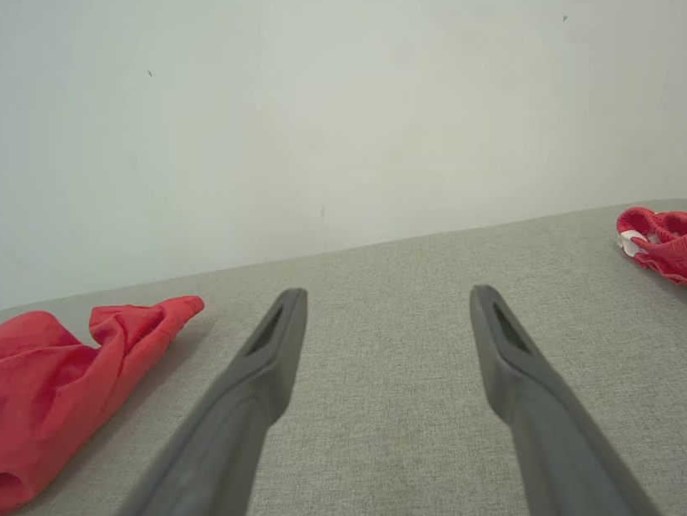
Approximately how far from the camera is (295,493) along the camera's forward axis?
8.40 inches

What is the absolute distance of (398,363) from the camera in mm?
276

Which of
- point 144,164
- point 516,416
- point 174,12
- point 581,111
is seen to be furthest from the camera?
point 144,164

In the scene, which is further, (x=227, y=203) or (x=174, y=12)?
(x=227, y=203)

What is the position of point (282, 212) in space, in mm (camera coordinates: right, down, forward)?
(-97, -74, 694)

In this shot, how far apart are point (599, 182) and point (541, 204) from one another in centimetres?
9.1

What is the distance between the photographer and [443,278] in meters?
0.363

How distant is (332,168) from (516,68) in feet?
0.984

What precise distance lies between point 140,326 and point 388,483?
0.233 meters

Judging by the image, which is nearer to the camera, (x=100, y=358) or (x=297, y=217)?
(x=100, y=358)

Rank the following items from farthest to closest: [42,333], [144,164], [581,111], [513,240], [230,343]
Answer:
[144,164]
[581,111]
[513,240]
[230,343]
[42,333]

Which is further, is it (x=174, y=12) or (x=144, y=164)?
(x=144, y=164)

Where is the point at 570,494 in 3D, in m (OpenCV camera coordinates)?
(0.035, 0.037, 0.056)

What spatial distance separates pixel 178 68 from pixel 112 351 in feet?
1.553

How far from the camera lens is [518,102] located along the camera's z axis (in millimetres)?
568

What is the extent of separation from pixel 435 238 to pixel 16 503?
0.405 m

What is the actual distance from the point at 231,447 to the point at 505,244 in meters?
0.382

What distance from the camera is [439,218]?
652 mm

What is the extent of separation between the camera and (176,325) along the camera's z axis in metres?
0.342

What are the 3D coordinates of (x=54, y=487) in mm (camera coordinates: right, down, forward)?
(-181, 144, 265)

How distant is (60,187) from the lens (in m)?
0.743

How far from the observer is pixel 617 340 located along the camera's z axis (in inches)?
9.45

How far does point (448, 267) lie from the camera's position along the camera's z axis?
384mm
